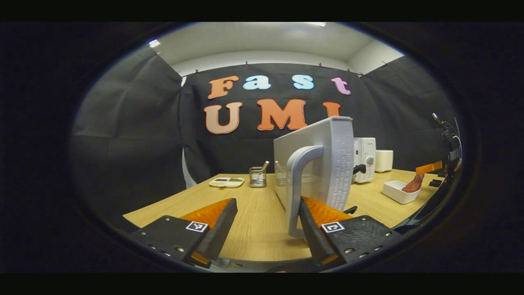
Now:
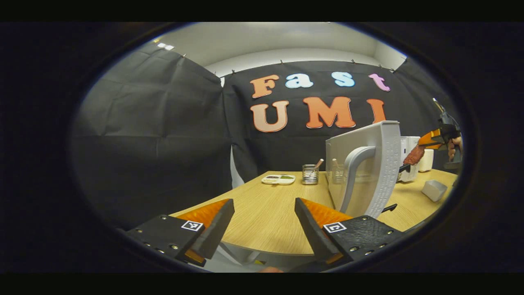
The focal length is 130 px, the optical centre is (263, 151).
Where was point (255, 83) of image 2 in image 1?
[213, 84]
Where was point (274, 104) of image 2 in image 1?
[228, 105]
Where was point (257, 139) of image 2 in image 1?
[208, 141]
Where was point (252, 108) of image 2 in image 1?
[205, 109]
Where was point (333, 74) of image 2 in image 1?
[294, 77]
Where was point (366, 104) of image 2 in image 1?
[321, 107]
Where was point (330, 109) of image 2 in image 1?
[283, 111]
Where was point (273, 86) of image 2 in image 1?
[230, 87]
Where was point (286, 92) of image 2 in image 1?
[242, 94]
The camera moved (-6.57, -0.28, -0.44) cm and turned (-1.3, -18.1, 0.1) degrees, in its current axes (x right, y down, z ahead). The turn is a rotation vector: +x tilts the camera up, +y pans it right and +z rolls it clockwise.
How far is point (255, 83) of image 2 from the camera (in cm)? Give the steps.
Same point in image 1: (213, 84)
Lens distortion: too large to triangulate
Depth by eye ≈ 114.2 cm
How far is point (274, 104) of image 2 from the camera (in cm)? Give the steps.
Same point in image 1: (228, 105)
Lens distortion: too large to triangulate
Depth by eye ≈ 106.7 cm
